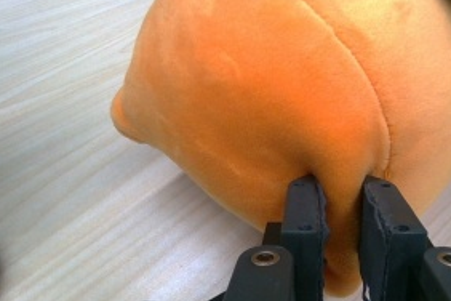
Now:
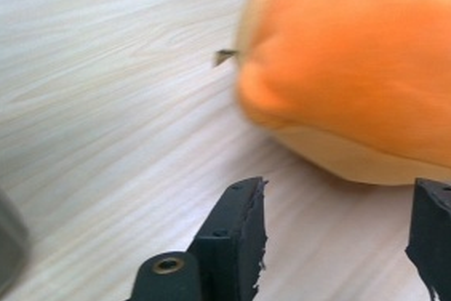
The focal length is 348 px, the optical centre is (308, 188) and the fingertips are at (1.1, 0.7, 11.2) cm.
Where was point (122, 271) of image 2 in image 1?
[99, 296]
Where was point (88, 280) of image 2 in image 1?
out of view
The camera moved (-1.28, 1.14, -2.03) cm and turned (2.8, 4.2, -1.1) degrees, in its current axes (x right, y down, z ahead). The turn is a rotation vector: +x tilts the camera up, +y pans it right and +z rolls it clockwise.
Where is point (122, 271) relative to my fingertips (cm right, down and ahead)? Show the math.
Match in image 1: (99, 296)
Lens distortion: small
With the camera's turn undone = (99, 296) rotated by (-2.8, -4.2, 1.1) degrees = (56, 316)
Shift in x = 56 - 122 = -66 px
Pixels from centre = 56 - 308 = -252 px
Depth = (focal length * move right - pixels from centre * move ahead) / shift = (348 * (-1.28) - (-252) * (-2.03)) / (-66) = (-445.44 - 511.56) / (-66) = -957 / (-66) = 14.5 cm
Right of the camera = (x - centre x) * depth / focal length = (122 - 308) * 14.5 / 348 = -7.8 cm
Down from the camera = (y - centre y) * depth / focal length = (271 - 188) * 14.5 / 348 = 3.5 cm
From the fingertips = (right, down, depth) - fingertips = (-7.8, 3.5, 14.5) - (1.1, 0.7, 11.2) = (-8.9, 2.8, 3.3) cm
Between the fingers? no
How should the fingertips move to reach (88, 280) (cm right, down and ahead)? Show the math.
Match in image 1: out of view, so can't triangulate
Depth: about 14.0 cm
Right of the camera = (x - centre x) * depth / focal length = (88 - 308) * 14.0 / 348 = -8.9 cm
Down from the camera = (y - centre y) * depth / focal length = (280 - 188) * 14.0 / 348 = 3.7 cm
From the fingertips = (right, down, depth) - fingertips = (-8.9, 3.7, 14.0) - (1.1, 0.7, 11.2) = (-10.0, 3.0, 2.8) cm
Between the fingers? no
